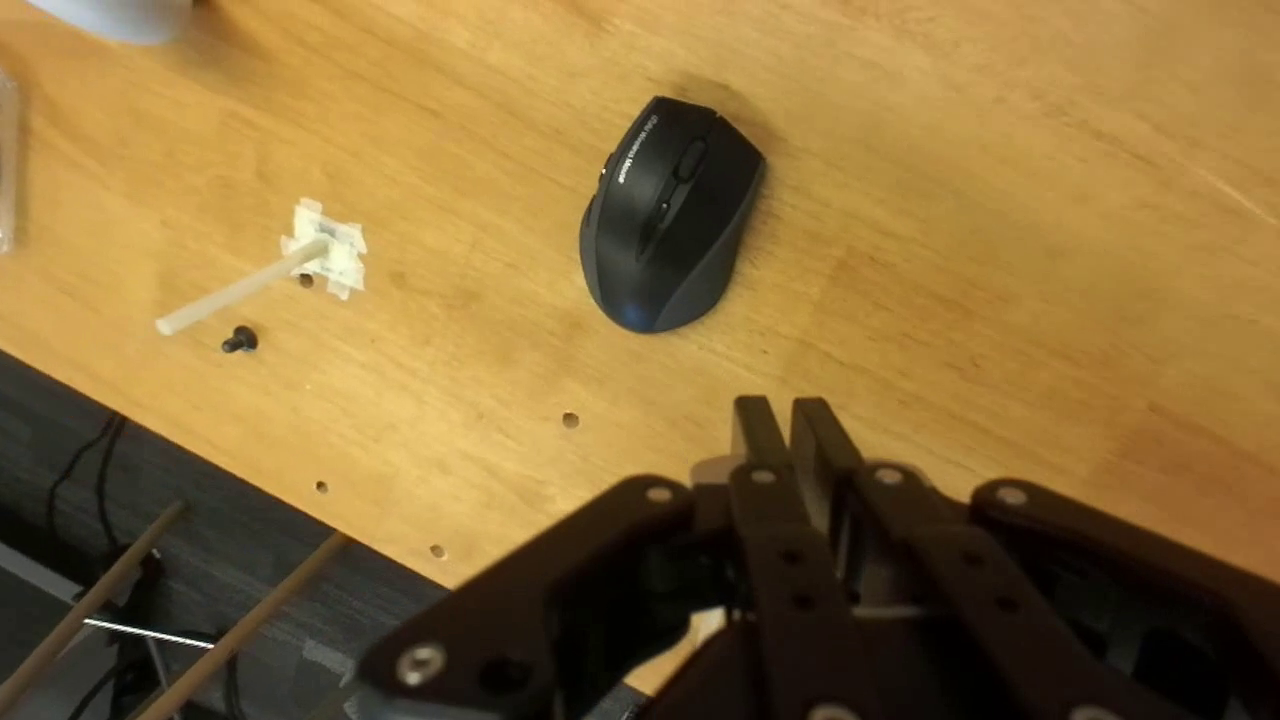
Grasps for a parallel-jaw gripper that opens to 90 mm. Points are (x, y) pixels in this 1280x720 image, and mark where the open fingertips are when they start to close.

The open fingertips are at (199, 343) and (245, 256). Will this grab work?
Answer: Yes

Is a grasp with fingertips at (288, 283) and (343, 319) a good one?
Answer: No

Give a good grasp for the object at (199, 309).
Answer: [[196, 276], [250, 312]]

